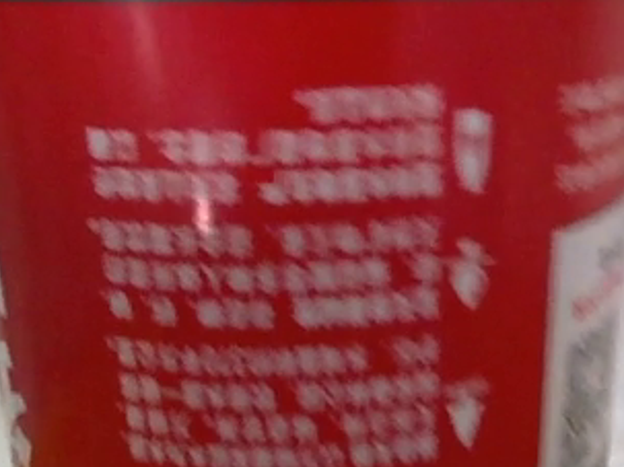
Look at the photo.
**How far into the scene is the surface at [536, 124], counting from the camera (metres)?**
About 0.055 meters

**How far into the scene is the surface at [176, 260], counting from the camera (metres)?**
About 0.054 meters

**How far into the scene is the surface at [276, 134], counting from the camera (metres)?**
About 0.051 meters

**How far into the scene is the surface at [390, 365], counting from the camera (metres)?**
About 0.056 meters

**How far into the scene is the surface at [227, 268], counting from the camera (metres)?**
About 0.054 meters

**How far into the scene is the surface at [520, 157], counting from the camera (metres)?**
About 0.055 meters

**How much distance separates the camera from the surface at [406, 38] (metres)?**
About 0.051 meters

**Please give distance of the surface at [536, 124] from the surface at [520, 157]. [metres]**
About 0.003 meters

